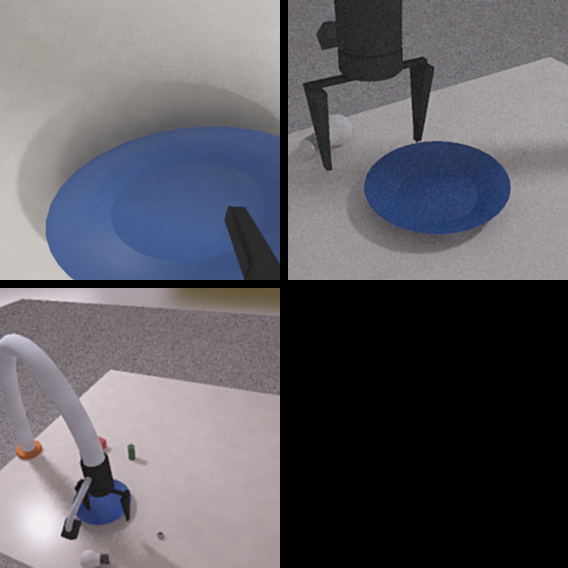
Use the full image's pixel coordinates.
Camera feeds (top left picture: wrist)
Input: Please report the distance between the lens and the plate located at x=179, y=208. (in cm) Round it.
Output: Roughly 21 centimetres
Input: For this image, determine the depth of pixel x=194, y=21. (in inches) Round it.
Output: Roughly 6 inches
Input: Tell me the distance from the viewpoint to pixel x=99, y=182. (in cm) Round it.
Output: Roughly 18 centimetres
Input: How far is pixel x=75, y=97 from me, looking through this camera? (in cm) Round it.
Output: Roughly 16 centimetres
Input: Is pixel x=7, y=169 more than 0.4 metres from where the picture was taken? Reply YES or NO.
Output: NO
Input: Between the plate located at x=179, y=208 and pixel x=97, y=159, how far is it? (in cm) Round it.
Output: Roughly 7 centimetres
